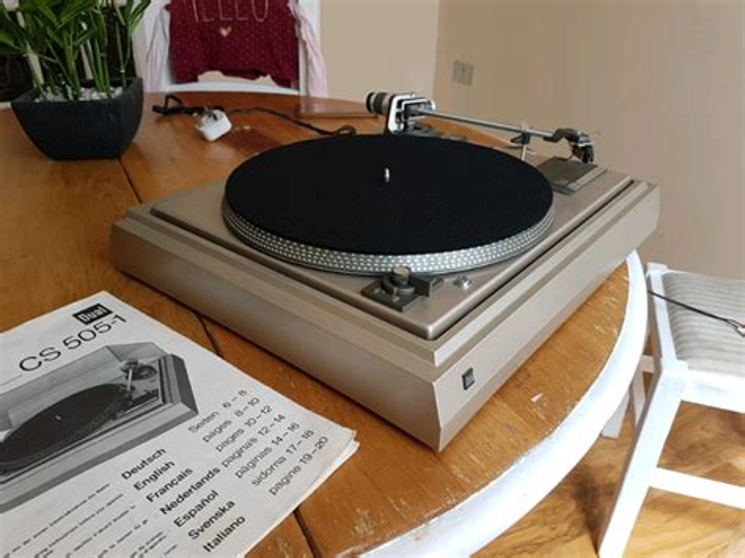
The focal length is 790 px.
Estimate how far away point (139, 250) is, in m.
0.787
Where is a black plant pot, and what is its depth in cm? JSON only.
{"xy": [82, 123], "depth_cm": 111.8}
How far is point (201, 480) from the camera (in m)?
0.577
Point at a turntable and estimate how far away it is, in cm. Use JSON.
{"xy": [395, 255], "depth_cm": 66.2}
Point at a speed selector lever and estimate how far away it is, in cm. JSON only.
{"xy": [401, 288], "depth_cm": 63.8}
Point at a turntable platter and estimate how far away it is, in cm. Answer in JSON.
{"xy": [387, 205], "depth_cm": 74.5}
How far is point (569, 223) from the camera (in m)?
0.775
